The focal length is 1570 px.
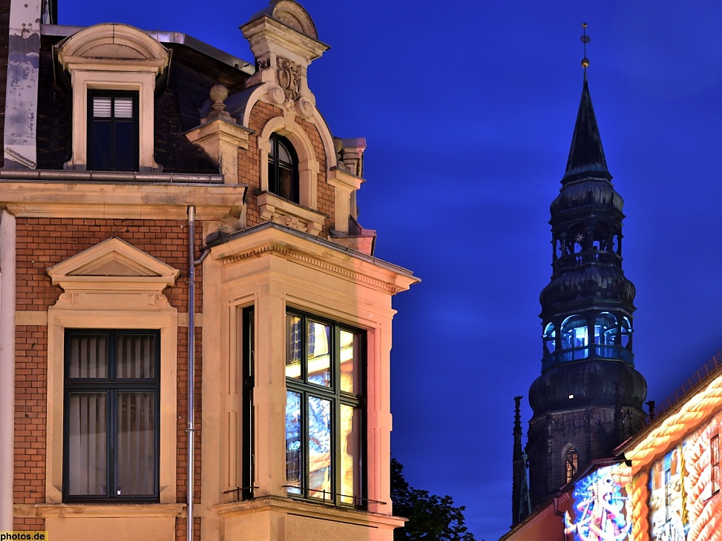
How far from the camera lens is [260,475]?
19981 mm

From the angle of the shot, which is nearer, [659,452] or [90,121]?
[90,121]

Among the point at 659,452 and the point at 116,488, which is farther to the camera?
the point at 659,452

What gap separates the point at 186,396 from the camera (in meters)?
20.8

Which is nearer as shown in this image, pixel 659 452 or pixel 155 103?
pixel 155 103

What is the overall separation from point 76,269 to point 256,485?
376 centimetres

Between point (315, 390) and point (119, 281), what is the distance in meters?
2.99

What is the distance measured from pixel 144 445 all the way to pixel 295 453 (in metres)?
2.00

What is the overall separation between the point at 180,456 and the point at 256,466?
3.61 ft

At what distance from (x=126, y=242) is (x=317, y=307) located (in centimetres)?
274

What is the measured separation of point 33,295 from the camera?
2086cm

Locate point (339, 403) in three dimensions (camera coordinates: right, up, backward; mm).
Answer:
(-296, -1831, -21640)

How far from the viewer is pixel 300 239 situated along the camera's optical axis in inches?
825

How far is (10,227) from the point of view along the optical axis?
21.0 metres

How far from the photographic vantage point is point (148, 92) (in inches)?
864

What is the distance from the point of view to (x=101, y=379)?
20819 mm

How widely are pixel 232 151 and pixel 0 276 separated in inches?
142

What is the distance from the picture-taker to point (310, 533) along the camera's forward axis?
20295 millimetres

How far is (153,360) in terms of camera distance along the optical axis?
2102cm

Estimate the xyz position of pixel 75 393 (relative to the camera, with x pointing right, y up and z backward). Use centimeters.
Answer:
(-377, -162, -2076)

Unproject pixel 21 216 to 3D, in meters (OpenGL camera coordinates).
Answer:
(-4.53, 0.72, -21.02)
